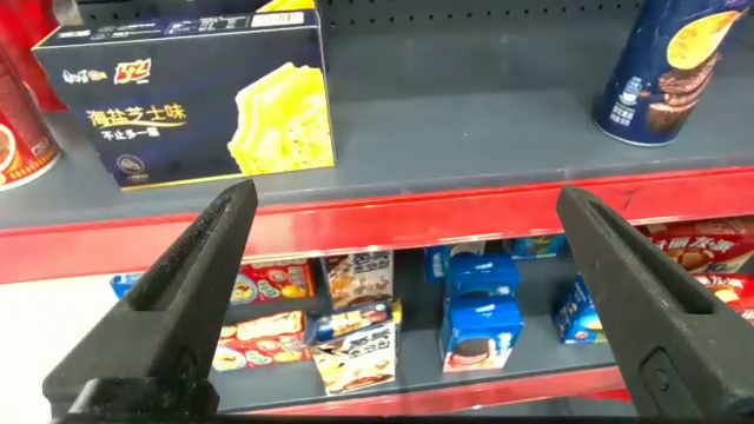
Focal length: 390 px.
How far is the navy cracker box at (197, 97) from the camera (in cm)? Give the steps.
Actual span ≈ 15.8 cm
Edge pixels: (70, 110), (324, 85)
Span in the image = √((324 − 70)² + (110 − 85)²) = 255 px
Distance = focal length × actual span / span in the image = 390 × 15.8 / 255 = 24.2 cm
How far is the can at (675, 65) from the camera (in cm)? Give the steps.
Actual span ≈ 6.3 cm
Edge pixels: (628, 40), (707, 83)
Span in the image = √((707 − 628)² + (83 − 40)²) = 90 px
Distance = focal length × actual span / span in the image = 390 × 6.3 / 90 = 27.3 cm
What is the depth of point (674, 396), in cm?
7.5
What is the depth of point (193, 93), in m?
0.238
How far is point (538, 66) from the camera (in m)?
0.407
